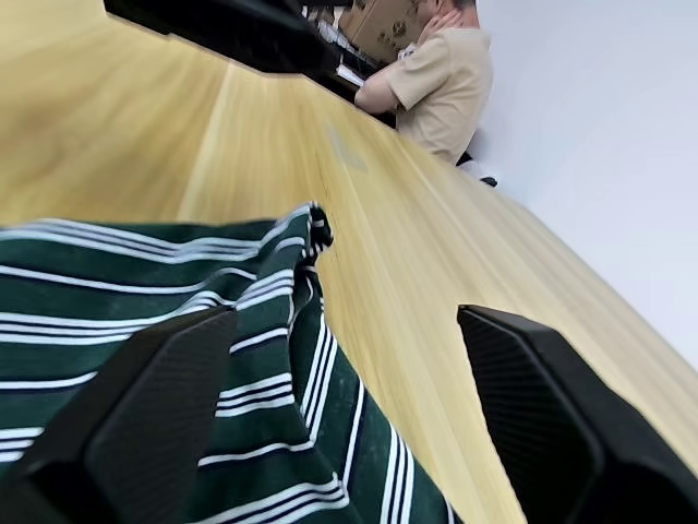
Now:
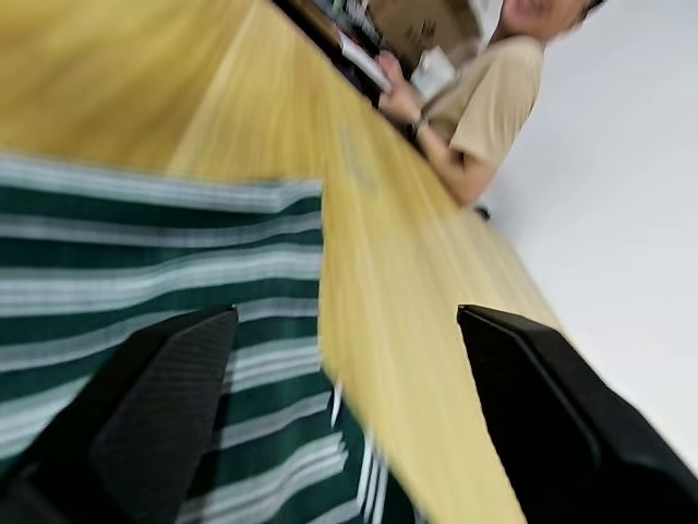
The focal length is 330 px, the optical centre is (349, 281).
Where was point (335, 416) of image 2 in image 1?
moved
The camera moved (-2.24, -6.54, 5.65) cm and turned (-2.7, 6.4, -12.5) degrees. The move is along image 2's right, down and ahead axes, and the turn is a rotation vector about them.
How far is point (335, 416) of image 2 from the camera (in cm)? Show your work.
Same point in image 1: it moved, so can't triangulate
Depth by eye ≈ 14.9 cm
